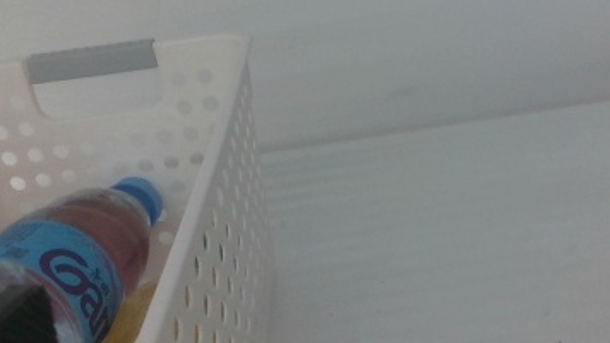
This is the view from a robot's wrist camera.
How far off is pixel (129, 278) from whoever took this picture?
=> 36.5 centimeters
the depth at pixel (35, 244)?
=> 32.8 centimeters
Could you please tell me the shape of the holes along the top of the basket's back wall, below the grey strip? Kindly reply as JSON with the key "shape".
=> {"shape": "round"}
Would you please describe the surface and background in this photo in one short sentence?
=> The scene shows a plain, pale whitish surface with a similarly pale wall behind it.
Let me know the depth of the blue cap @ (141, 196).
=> 43.9 centimeters
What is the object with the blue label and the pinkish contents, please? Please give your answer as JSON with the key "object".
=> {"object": "drink bottle"}
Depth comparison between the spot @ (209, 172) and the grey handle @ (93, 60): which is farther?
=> the grey handle
